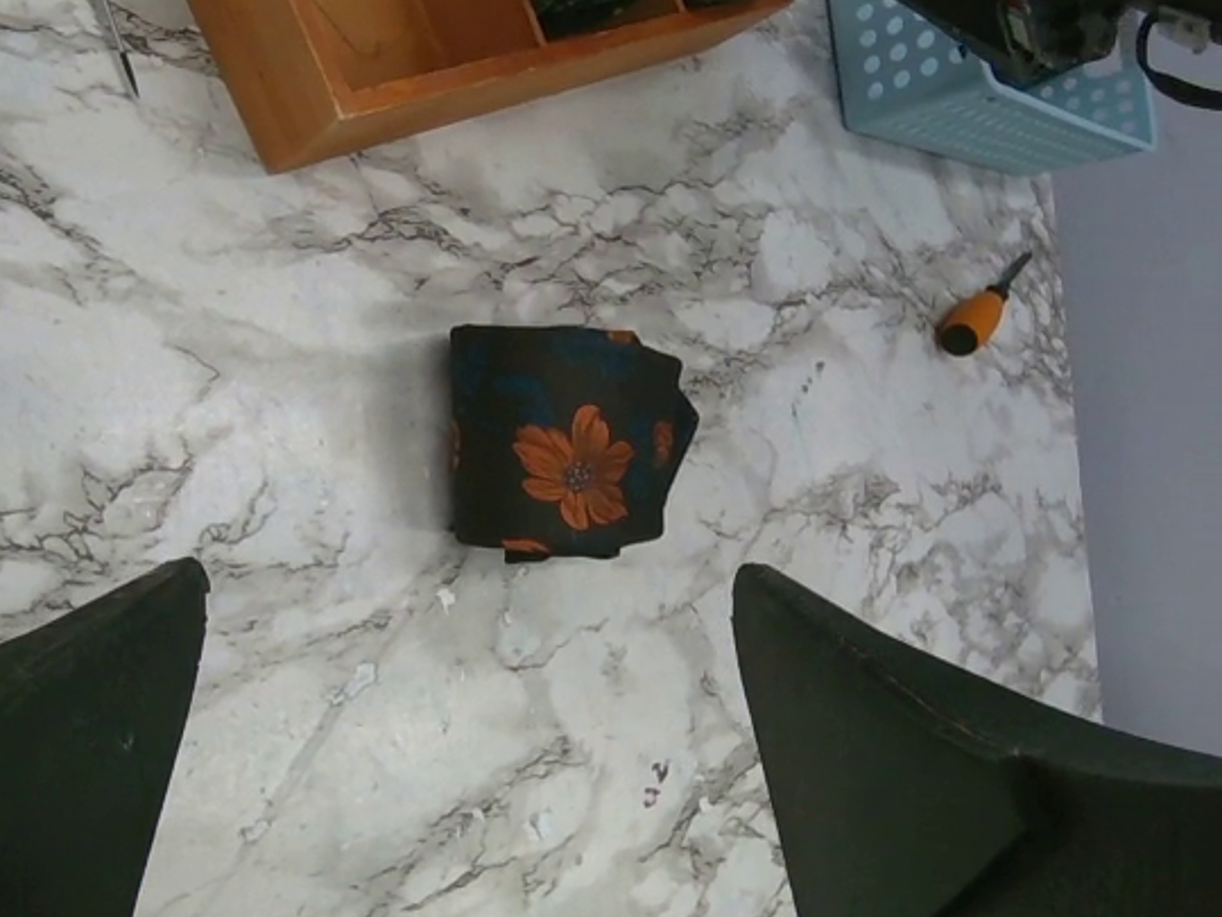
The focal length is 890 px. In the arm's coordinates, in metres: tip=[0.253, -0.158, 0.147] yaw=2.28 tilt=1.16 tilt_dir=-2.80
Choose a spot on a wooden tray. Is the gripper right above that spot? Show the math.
Wooden tray: pixel (360, 30)
Going straight down, the gripper lands at: (184, 593)
Error right in the image: about 0.046 m
Error up in the image: about 0.191 m
Image right, in the arm's axes = (cos(yaw), sin(yaw)) = (cos(2.28), sin(2.28)) = (-0.651, 0.759)
Image up, in the arm's axes = (-sin(yaw), cos(yaw)) = (-0.759, -0.651)
Move = error right * image right + error up * image up = 0.046 * (-0.651, 0.759) + 0.191 * (-0.759, -0.651) = (-0.175, -0.089) m
Target = tip + move = (0.253, -0.158) + (-0.175, -0.089) = (0.078, -0.247) m
Length of the move = sqrt((-0.175)^2 + (-0.089)^2) = 0.196 m
Lined up (within 0.02 m)? 0.196 >= 0.02, so no
